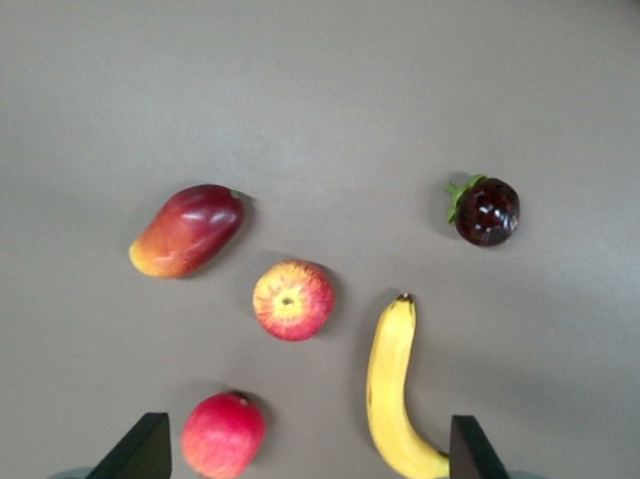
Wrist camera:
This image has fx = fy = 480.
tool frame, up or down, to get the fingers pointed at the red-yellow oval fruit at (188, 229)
Move the gripper up.

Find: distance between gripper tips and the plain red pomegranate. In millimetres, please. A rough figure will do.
309 millimetres from the fingertips.

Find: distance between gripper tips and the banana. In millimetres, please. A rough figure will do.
292 millimetres from the fingertips.

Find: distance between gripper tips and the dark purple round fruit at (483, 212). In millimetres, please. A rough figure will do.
301 millimetres from the fingertips.

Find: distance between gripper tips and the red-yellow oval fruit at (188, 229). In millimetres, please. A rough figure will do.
309 millimetres from the fingertips.

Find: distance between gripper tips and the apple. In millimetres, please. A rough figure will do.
261 millimetres from the fingertips.

